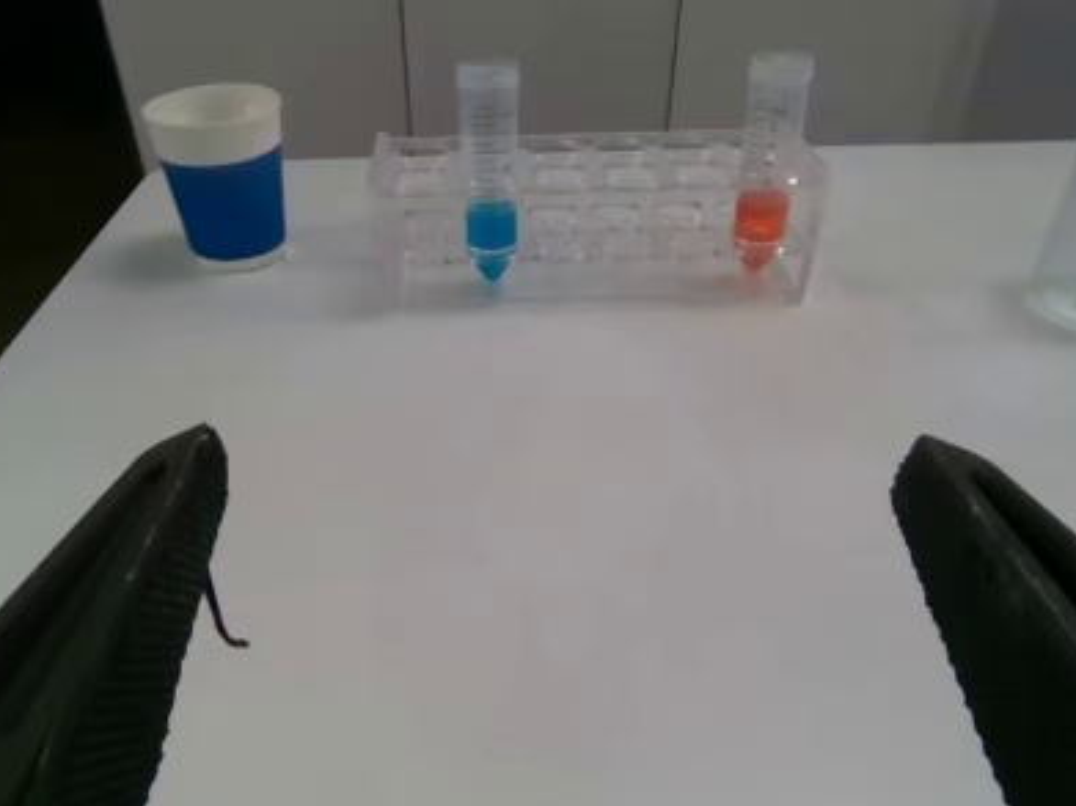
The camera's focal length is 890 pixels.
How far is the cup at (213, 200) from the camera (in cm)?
52.1
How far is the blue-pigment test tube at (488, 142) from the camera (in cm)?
44.1
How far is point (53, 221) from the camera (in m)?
2.446
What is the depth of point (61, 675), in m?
0.076
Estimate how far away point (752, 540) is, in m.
0.353
